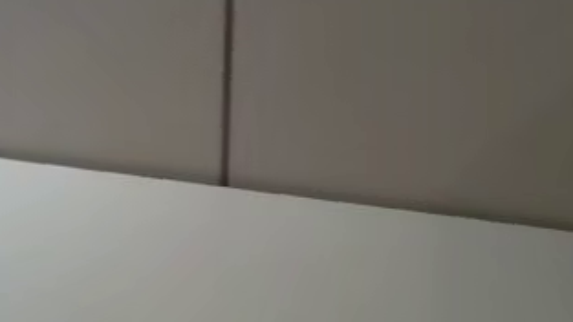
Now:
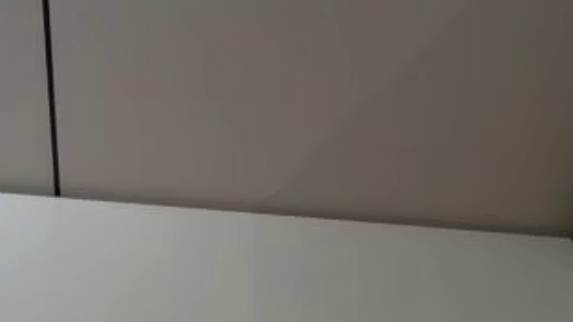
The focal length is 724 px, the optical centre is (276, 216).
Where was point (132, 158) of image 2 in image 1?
[301, 150]
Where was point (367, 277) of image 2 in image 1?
[548, 289]
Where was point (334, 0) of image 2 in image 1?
out of view
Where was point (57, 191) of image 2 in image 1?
[224, 180]
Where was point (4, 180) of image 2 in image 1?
[171, 167]
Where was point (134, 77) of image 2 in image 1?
[310, 68]
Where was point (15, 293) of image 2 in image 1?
[188, 286]
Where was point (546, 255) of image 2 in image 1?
out of view
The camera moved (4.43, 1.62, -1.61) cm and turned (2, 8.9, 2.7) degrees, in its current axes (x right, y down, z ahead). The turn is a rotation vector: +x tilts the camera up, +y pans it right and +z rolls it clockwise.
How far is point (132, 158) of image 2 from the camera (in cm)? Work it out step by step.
Match in image 1: (301, 150)
Lens distortion: small
Corrected for the turn = (301, 150) rotated by (-2, -8.9, -2.7) degrees = (186, 177)
Shift in x = 186 − 132 = 54 px
Pixels from centre = 186 − 276 = -90 px
Depth = (focal length × move right − pixels from centre × move ahead) ÷ shift = (724 × 4.43 − (-90) × (-1.61)) ÷ 54 = (3207.32 − 144.9) ÷ 54 = 3062.42 ÷ 54 = 56.7 cm
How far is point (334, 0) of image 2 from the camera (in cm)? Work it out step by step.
Match in image 1: out of view, so can't triangulate
Estimated depth ≈ 49.8 cm
